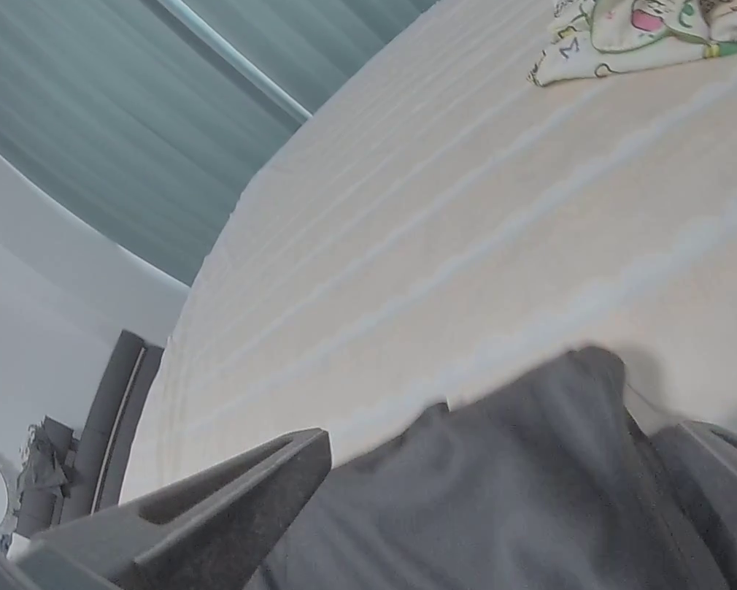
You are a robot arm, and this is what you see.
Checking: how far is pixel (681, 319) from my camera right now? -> 115 mm
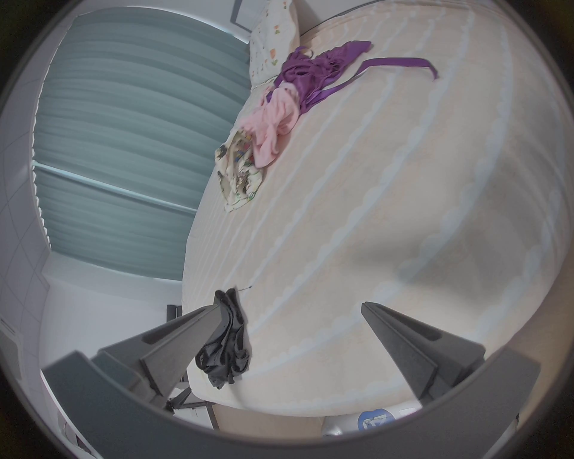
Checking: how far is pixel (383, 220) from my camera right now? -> 137 mm
